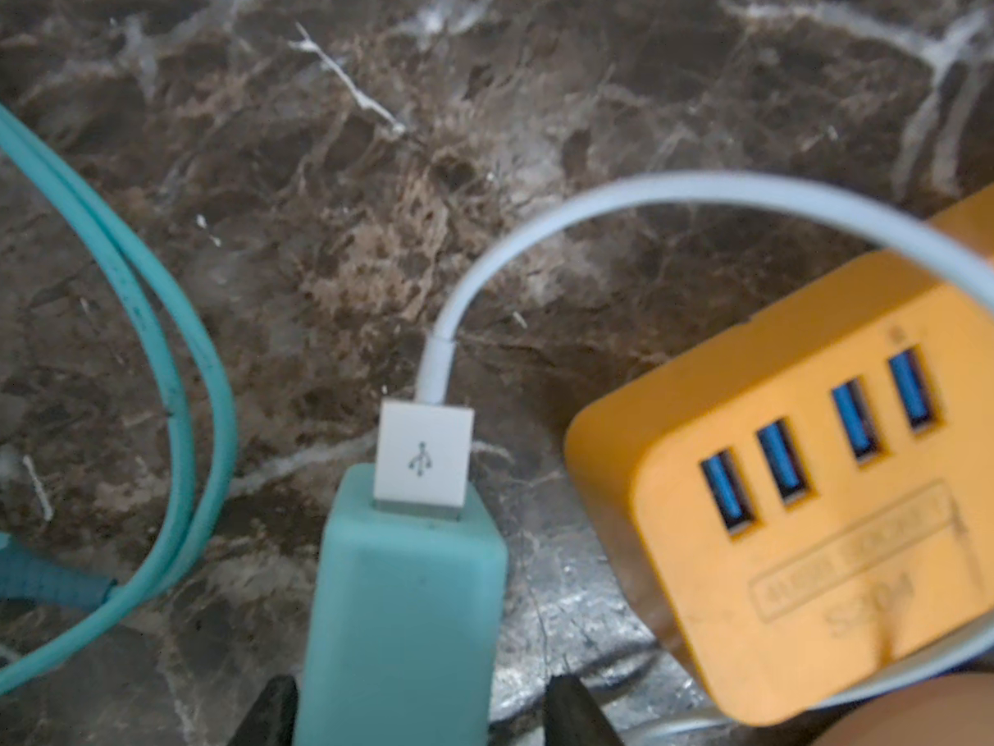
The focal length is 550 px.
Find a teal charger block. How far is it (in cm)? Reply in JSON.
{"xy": [411, 577], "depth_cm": 7.2}
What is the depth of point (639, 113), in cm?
10.5
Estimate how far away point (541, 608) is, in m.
0.116
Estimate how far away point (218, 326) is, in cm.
10.6
